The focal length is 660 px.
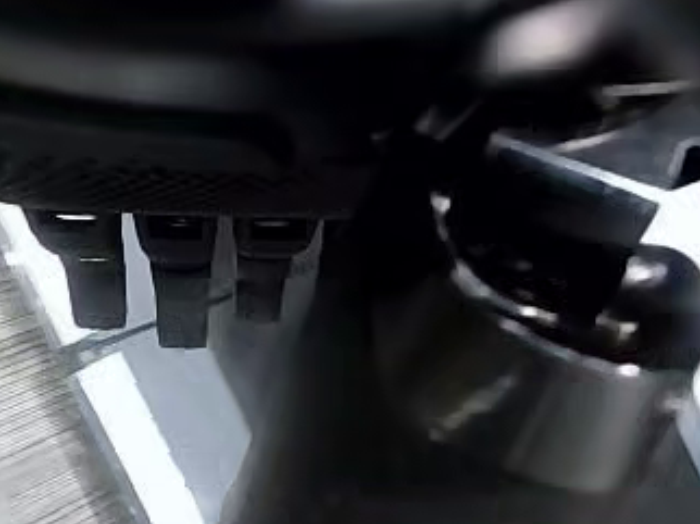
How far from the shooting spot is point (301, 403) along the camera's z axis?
0.224 ft

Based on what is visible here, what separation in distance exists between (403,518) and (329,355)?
1.7cm

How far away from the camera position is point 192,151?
6.4 centimetres

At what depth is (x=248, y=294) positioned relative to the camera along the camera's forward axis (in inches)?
6.73

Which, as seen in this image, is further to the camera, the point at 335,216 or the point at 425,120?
the point at 335,216

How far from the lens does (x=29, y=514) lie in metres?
0.491

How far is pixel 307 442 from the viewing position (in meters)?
0.066

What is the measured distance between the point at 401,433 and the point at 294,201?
0.031 metres

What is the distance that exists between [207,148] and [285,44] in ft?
0.048

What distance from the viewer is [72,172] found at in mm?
69

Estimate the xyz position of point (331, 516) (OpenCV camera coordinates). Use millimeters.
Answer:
(-2, 26, 65)

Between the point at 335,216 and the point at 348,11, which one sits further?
the point at 335,216

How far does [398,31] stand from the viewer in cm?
5.4

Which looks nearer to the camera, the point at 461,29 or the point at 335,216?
the point at 461,29

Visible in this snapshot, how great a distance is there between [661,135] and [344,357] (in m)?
0.034

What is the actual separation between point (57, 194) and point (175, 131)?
0.025 meters

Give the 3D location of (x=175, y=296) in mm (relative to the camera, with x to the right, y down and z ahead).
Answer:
(-43, 8, 159)

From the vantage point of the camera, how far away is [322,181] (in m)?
0.073

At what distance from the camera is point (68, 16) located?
0.049m

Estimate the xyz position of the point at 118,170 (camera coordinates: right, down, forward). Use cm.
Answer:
(-2.5, -1.0, 6.9)

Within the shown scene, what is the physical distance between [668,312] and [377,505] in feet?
0.106
